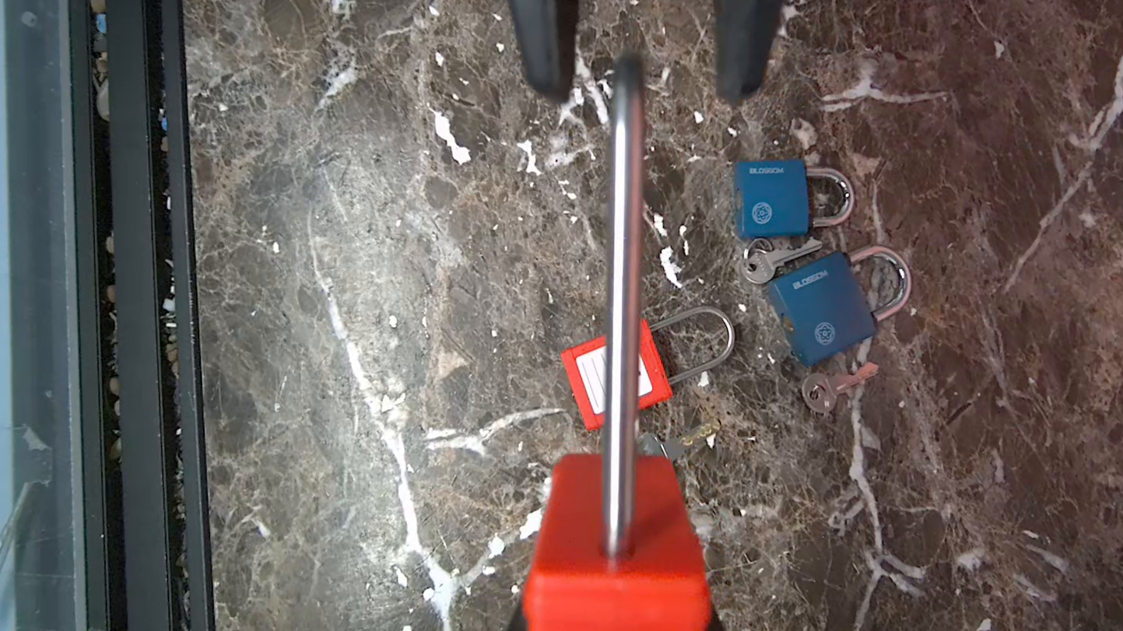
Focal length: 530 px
The span of the padlock at (771,186) from edge to edge is 3.7 cm.
From where the picture was taken, the key at (823,387) is about 27.4 cm away.
